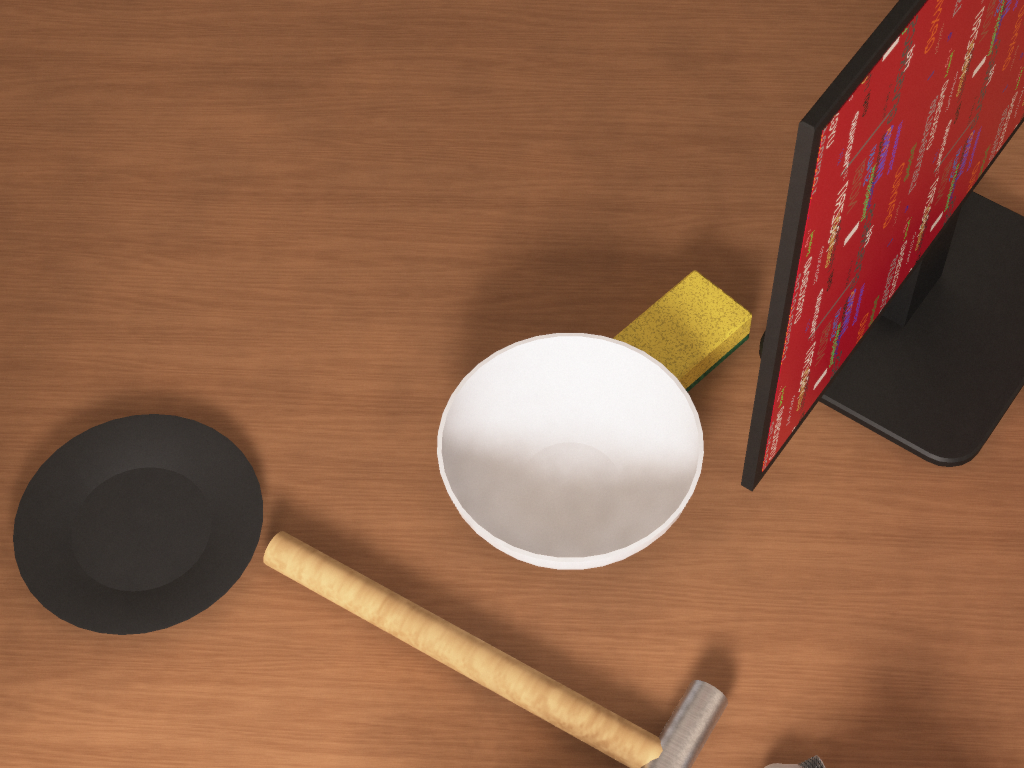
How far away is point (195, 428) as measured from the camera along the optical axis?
1.267 m

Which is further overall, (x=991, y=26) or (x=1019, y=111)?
(x=1019, y=111)

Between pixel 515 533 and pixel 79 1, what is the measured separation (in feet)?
2.018

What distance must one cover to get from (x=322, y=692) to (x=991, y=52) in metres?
0.565

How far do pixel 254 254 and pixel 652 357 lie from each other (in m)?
0.323

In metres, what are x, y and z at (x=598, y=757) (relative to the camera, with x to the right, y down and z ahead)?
(0.054, 0.232, 1.147)

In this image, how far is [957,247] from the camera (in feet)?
4.390

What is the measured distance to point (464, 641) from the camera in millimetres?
1164

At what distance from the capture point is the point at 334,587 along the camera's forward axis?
46.80 inches

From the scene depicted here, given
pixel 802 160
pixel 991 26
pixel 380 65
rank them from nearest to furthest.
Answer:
pixel 802 160 → pixel 991 26 → pixel 380 65

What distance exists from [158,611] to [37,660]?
0.084 meters

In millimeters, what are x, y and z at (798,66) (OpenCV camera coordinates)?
(225, -250, 1449)

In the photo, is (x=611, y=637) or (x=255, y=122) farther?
(x=255, y=122)

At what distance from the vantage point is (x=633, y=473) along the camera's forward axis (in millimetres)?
1248

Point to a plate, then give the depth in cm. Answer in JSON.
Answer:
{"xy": [138, 524], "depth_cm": 123.9}

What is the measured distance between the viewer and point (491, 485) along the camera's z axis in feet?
4.071

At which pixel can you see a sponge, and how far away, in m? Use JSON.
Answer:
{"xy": [690, 329], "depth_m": 1.280}

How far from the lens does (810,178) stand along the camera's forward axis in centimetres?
85.2

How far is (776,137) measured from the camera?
55.54 inches
